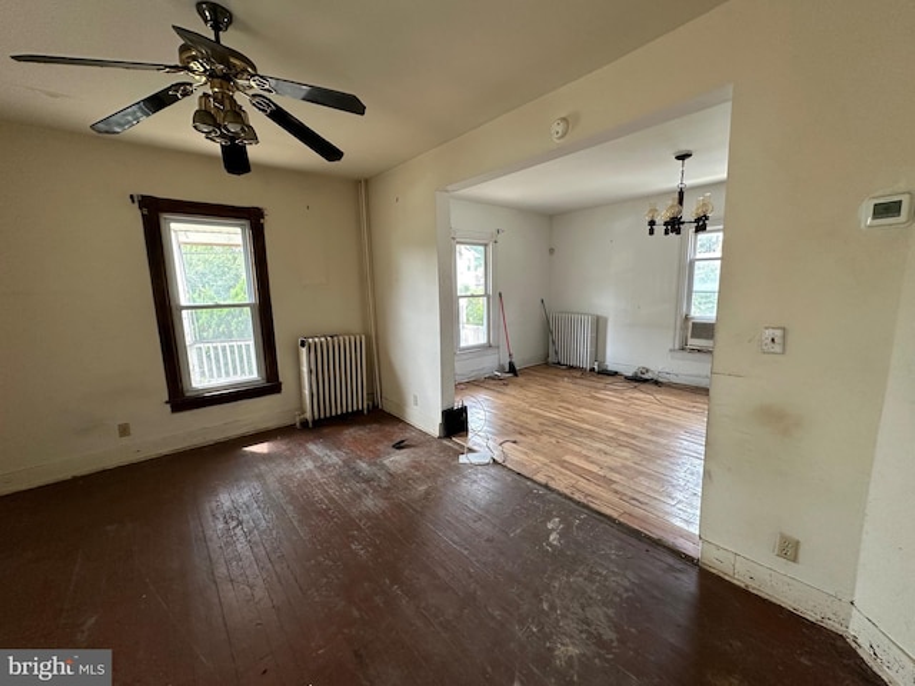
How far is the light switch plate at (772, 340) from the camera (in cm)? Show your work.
Opposite edges: (772, 326), (772, 354)
Actual size ≈ 11.5 cm
Size in the image = 354 - 326 = 28 px
Focal length ≈ 360 px
Distance = focal length × actual size / size in the image = 360 × 11.5 / 28 = 147.9 cm
